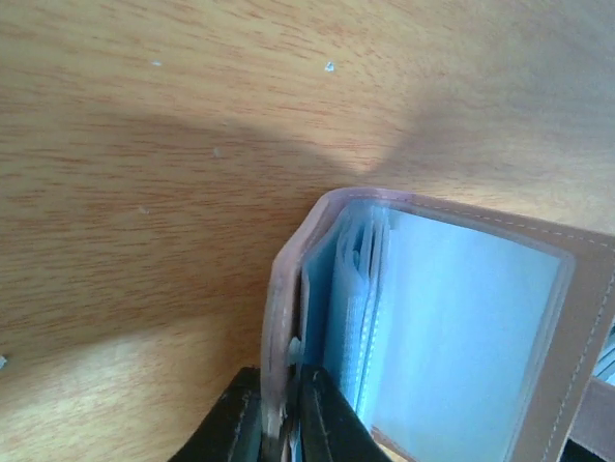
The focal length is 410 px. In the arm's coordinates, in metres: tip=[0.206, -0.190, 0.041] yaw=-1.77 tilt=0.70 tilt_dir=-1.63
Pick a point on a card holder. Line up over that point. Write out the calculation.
Card holder: pixel (422, 299)
Spot straight below the gripper: (283, 389)
Error right in the picture ≈ 0.051 m
Error up in the picture ≈ 0.007 m
Picture right, in the arm's axes = (cos(yaw), sin(yaw)) = (cos(-1.77), sin(-1.77)) = (-0.198, -0.980)
Picture up, in the arm's axes = (-sin(yaw), cos(yaw)) = (0.980, -0.198)
Move = error right · picture right + error up · picture up = 0.051 · (-0.198, -0.980) + 0.007 · (0.980, -0.198) = (-0.003, -0.051) m
New position = tip + move = (0.206, -0.190) + (-0.003, -0.051) = (0.203, -0.241) m
Length of the move = √((-0.003)² + (-0.051)²) = 0.051 m
Lined up to begin with (within 0.02 m)? 0.051 ≥ 0.02, so no
